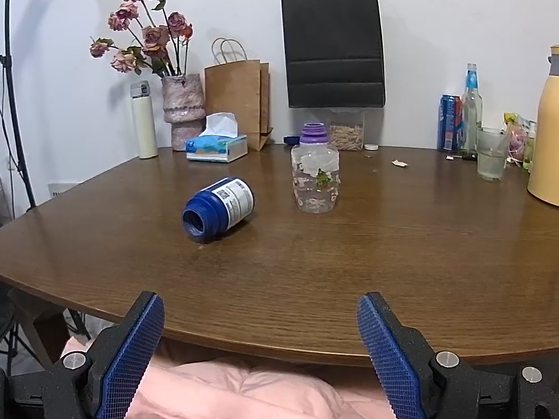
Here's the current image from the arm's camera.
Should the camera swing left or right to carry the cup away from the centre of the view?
Left
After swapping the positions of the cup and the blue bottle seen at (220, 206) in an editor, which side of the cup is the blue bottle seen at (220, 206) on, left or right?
Right
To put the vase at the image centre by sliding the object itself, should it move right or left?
Right
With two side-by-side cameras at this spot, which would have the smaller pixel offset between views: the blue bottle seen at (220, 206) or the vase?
The vase
